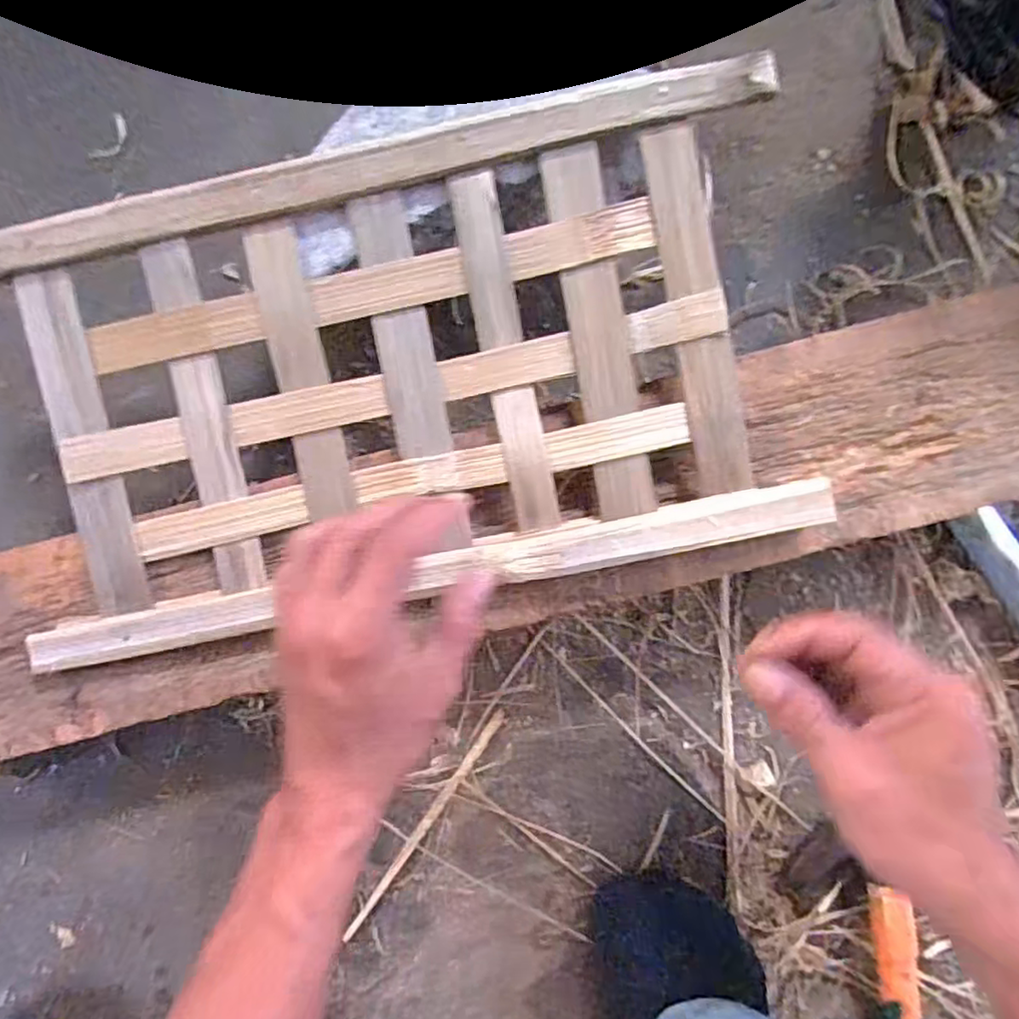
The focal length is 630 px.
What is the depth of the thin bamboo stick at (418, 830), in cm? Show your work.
Edges: (504, 712), (343, 941)
Real size ≈ 17.1 cm
Apparent size = √((504 − 343)² + (941 − 712)²) = 280 px
Depth = focal length × real size ÷ apparent size = 630 × 17.1 ÷ 280 = 38.5 cm
